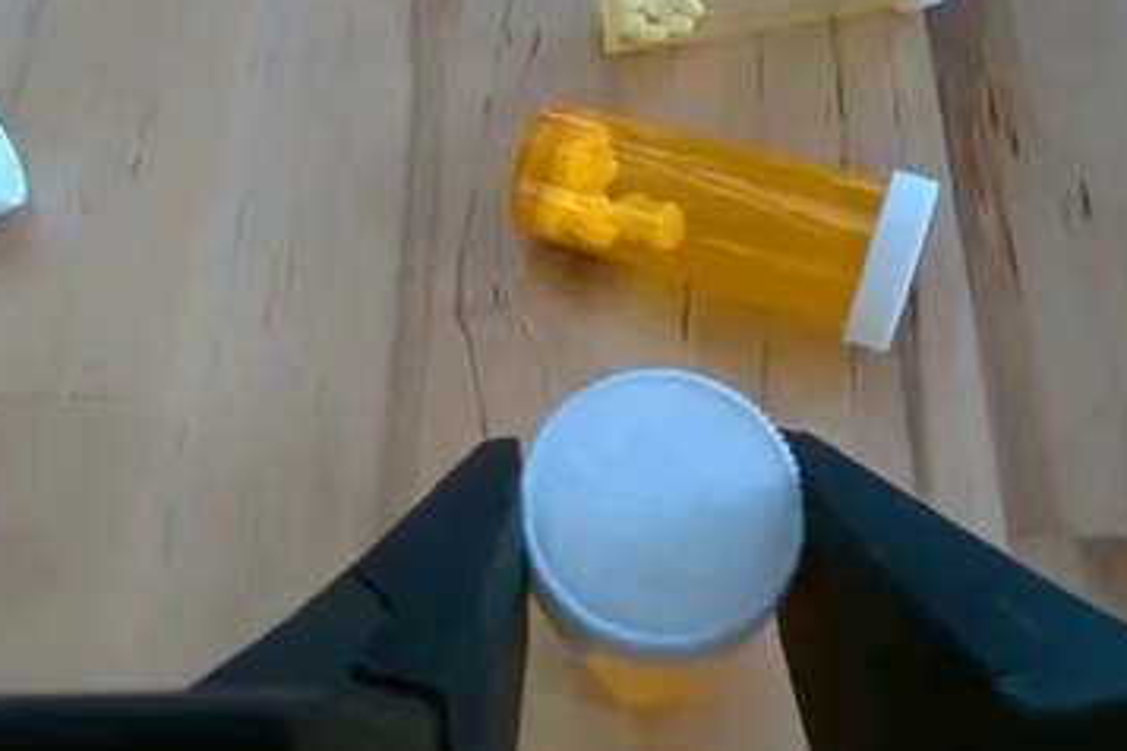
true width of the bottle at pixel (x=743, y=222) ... 0.023 m
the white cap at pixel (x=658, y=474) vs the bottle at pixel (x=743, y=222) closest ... the white cap
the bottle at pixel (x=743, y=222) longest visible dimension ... 0.064 m
